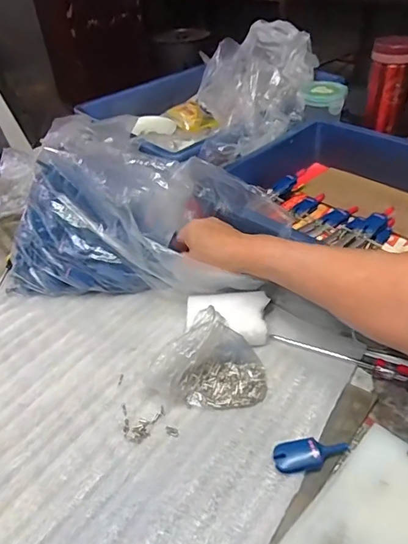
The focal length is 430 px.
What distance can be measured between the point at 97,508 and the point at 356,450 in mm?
206

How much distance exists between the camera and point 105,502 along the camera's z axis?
32.6 centimetres

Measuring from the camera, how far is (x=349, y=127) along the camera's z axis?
2.114ft

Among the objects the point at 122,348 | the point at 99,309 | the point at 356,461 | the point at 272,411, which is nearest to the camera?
the point at 356,461

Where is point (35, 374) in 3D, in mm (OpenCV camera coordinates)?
(-168, 102, 426)

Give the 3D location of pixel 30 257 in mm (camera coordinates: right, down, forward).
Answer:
(-199, -16, 491)

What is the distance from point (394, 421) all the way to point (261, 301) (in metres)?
0.164

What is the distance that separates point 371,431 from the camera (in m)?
0.349

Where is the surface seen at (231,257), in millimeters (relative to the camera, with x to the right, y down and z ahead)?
(26, -14, 408)

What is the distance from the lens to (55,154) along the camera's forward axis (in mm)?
503

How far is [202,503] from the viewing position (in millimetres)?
320

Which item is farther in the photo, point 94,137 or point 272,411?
point 94,137

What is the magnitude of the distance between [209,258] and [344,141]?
376mm

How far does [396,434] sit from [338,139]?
46.7 centimetres

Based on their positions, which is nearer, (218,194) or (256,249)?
(256,249)

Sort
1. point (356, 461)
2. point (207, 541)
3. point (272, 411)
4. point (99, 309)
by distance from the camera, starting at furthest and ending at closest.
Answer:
point (99, 309) → point (272, 411) → point (356, 461) → point (207, 541)

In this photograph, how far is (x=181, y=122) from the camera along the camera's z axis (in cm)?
83.6

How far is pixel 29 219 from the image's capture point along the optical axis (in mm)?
509

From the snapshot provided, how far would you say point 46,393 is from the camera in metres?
0.407

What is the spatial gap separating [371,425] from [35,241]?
393 millimetres

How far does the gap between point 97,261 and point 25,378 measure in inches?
5.52

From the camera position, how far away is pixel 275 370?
406 mm
